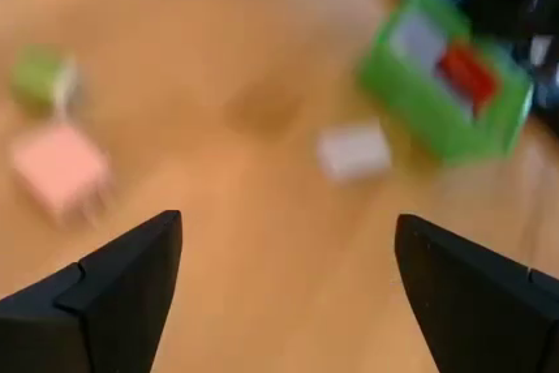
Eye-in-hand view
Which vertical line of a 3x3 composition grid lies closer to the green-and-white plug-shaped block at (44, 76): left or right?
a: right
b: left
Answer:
b
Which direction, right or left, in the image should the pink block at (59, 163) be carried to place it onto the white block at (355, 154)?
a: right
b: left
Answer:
a
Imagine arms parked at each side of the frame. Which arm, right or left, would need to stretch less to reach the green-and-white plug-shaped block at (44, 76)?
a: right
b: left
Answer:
b
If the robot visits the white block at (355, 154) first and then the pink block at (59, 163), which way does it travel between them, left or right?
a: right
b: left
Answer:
b
